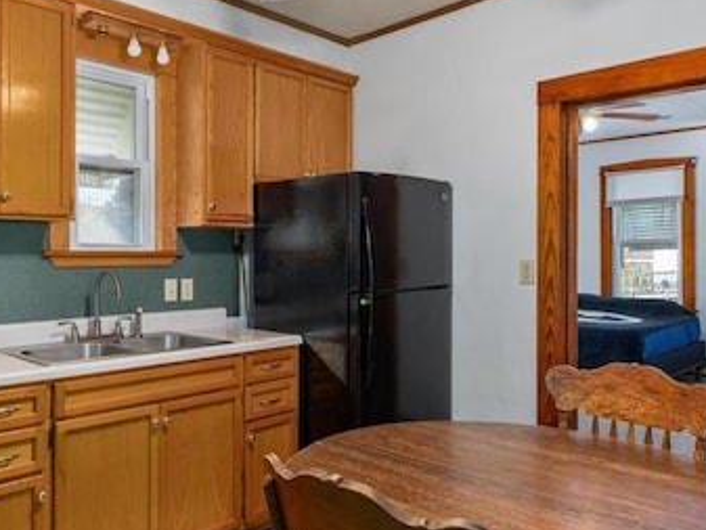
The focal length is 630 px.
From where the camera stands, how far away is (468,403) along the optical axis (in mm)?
3321

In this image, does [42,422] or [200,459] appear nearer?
[42,422]

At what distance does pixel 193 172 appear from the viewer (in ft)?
10.0

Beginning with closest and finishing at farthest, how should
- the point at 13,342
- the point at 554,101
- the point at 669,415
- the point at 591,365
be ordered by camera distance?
the point at 669,415
the point at 13,342
the point at 554,101
the point at 591,365

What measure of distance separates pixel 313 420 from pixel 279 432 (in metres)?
0.17

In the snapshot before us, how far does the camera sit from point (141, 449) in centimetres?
240

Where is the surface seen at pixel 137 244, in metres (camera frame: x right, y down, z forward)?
(-1.07, -0.10, 3.06)

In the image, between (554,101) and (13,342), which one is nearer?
(13,342)

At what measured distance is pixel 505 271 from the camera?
126 inches

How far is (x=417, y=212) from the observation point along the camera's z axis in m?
3.18

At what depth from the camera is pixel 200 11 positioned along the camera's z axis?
3083 millimetres

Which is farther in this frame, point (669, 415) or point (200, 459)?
point (200, 459)

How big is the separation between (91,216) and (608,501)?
2.43 metres

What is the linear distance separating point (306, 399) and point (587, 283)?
17.6 ft

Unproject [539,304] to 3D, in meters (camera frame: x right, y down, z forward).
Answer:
(0.86, 0.18, 3.03)

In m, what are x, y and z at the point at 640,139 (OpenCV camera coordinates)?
(3.08, -1.36, 7.05)

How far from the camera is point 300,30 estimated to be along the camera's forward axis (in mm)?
3599

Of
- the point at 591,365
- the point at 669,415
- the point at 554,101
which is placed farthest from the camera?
the point at 591,365

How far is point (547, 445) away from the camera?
1.79m

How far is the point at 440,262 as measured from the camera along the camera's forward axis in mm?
3333

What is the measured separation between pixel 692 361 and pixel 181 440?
5.02 metres

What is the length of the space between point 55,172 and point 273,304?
124cm

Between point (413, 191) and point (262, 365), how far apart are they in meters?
1.12
